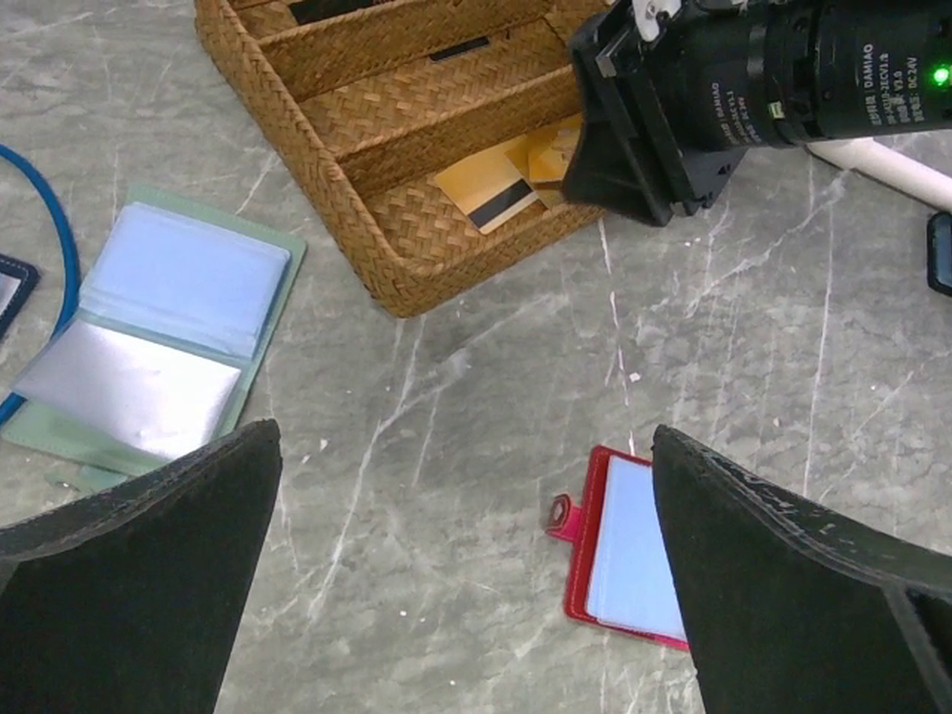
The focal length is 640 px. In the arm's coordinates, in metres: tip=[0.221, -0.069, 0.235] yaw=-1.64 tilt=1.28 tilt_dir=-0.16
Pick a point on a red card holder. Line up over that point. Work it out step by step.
Red card holder: pixel (573, 527)
Spot straight below the gripper: (360, 538)
Offset right in the picture ≈ 0.123 m
Offset up in the picture ≈ 0.012 m
Picture right, in the arm's axes = (cos(yaw), sin(yaw)) = (cos(-1.64), sin(-1.64)) = (-0.069, -0.998)
Picture up, in the arm's axes = (-sin(yaw), cos(yaw)) = (0.998, -0.069)
Move = offset right × picture right + offset up × picture up = 0.123 × (-0.069, -0.998) + 0.012 × (0.998, -0.069) = (0.003, -0.124) m
Goal = tip + move = (0.221, -0.069) + (0.003, -0.124) = (0.224, -0.193) m
Length of the move = √(0.003² + (-0.124)²) = 0.124 m
Lined up to begin with (within 0.02 m)? 0.124 ≥ 0.02, so no
